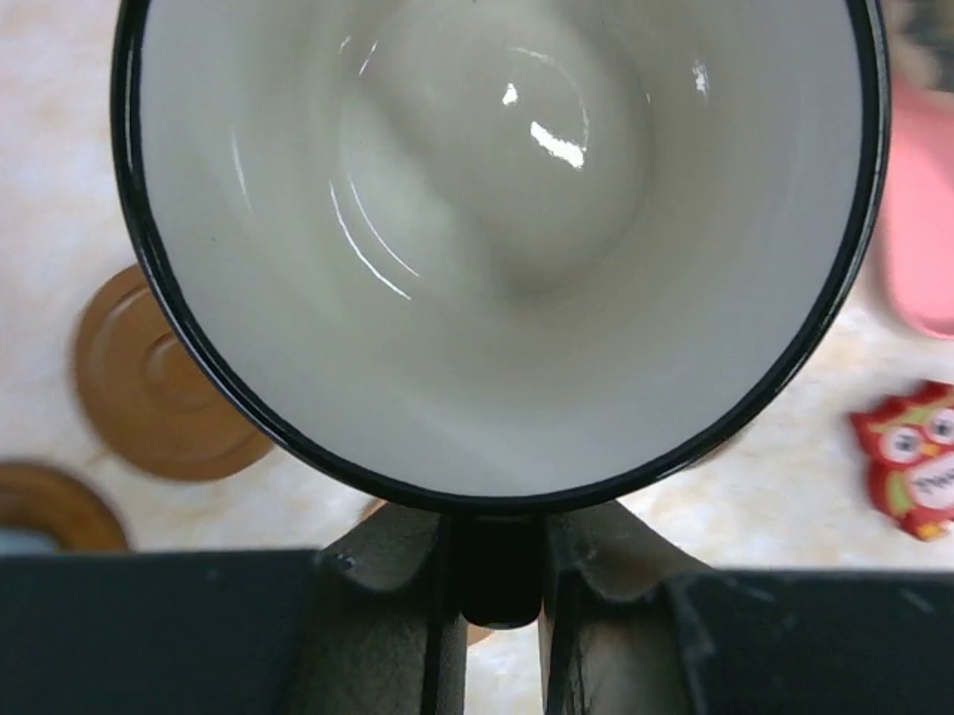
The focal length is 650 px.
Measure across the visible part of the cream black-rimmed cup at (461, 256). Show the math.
Real size ≈ 9.7 cm
Edges: (139, 256), (860, 256)
Size in pixels = 860 − 139 = 721 px
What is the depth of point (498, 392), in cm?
10.6
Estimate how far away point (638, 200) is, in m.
0.121
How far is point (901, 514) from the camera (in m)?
0.313
